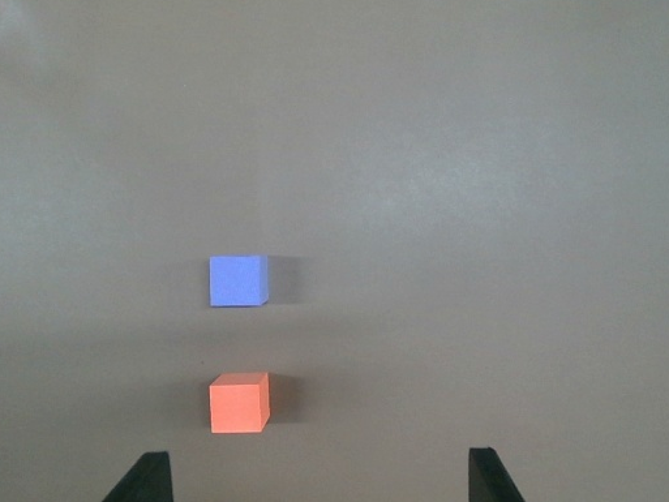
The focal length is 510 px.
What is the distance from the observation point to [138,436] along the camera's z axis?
0.690 m

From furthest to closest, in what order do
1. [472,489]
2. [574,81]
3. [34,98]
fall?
[34,98]
[574,81]
[472,489]

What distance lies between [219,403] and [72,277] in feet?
0.886

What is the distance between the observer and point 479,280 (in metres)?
0.654

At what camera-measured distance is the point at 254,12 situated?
0.661 m

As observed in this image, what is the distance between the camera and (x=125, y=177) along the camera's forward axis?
679mm

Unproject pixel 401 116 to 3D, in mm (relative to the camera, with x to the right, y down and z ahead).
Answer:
(86, -172, 653)

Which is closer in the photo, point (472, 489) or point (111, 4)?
point (472, 489)

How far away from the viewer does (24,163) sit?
2.253ft

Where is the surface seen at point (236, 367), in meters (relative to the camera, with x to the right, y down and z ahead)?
(-0.131, 0.157, 0.678)

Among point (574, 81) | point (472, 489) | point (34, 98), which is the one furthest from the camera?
point (34, 98)

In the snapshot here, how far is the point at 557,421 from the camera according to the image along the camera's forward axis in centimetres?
65.3

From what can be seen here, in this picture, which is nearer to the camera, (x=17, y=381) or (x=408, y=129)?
(x=408, y=129)

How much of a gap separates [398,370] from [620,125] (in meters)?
0.427

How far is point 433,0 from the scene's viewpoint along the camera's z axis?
2.119ft

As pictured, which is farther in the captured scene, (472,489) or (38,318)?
(38,318)

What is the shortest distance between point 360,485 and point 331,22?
0.613m

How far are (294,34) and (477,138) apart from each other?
0.271m

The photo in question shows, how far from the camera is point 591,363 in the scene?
64.7 centimetres

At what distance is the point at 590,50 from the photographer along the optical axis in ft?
2.084

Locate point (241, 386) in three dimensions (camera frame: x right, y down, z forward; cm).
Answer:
(-11.3, 16.6, 61.4)

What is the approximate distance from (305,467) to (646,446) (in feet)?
1.512

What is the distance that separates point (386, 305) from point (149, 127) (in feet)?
1.275
